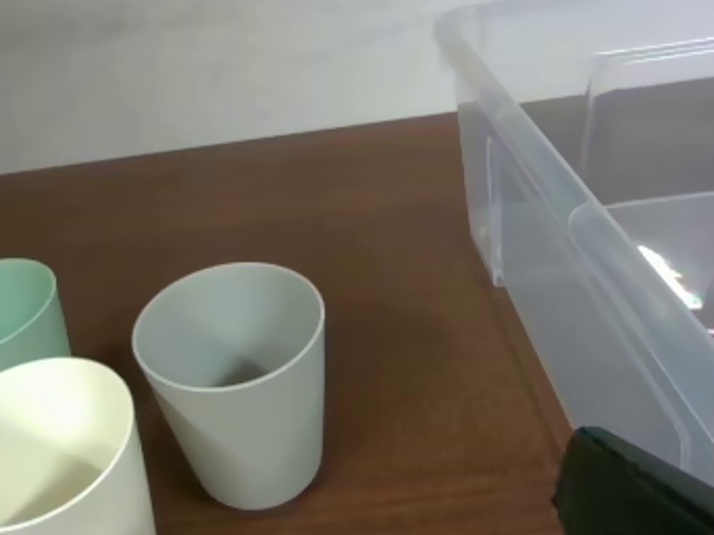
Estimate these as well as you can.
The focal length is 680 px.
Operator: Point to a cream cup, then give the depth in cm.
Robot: (38, 475), 26.3 centimetres
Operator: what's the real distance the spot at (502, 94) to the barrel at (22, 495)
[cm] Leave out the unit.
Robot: Not in this picture.
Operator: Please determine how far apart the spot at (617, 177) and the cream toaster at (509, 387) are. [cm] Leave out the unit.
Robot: Not in the image.
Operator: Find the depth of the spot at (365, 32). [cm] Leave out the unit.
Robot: 58.4
